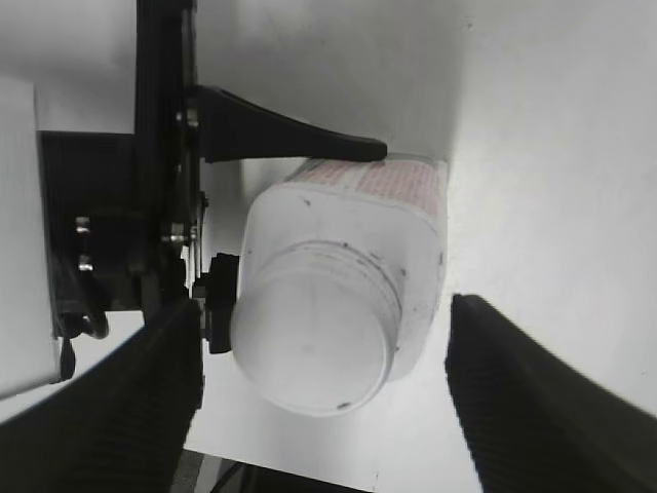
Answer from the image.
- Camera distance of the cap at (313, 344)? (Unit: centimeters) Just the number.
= 10.6
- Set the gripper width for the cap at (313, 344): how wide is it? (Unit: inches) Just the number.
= 1.4
